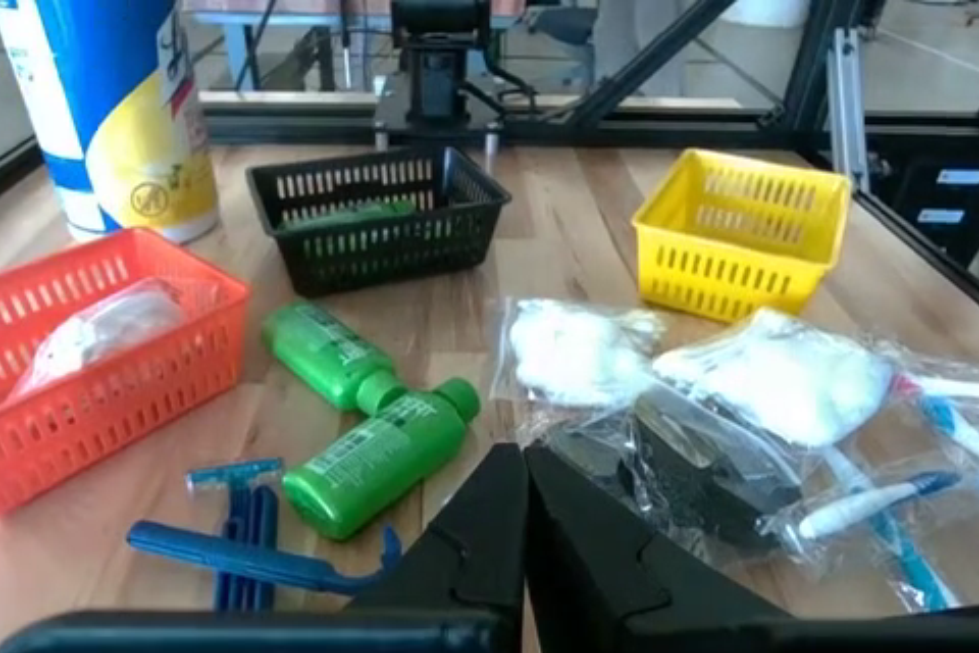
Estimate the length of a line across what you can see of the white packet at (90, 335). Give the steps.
Physical span ≈ 6.7 cm
Edges: (31, 364), (172, 297)
Span in pixels = √((172 - 31)² + (364 - 297)²) = 156 px
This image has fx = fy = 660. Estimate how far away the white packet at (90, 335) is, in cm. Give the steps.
Depth = focal length · physical span / span in pixels = 660 · 6.7 / 156 = 28.3 cm
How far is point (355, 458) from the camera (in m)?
0.280
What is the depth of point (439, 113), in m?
0.648
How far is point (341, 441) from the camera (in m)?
0.289
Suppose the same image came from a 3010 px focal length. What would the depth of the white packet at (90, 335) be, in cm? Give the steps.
Depth = focal length · physical span / span in pixels = 3010 · 6.7 / 156 = 129.3 cm
